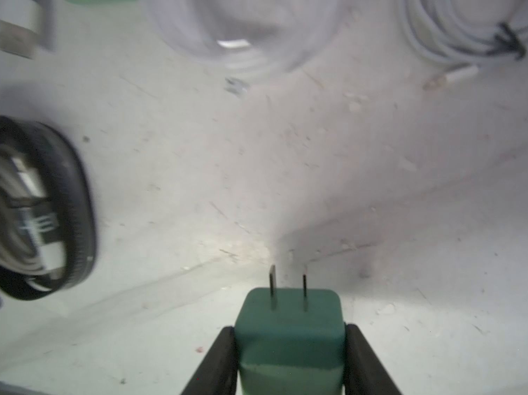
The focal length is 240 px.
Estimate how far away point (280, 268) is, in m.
0.13
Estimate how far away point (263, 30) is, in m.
0.11
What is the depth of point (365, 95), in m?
0.11
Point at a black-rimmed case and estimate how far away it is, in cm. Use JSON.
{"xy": [29, 207], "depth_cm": 12.3}
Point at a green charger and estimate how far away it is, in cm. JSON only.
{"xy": [290, 348], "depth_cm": 8.2}
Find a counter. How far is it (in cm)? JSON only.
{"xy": [429, 217], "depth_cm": 11.6}
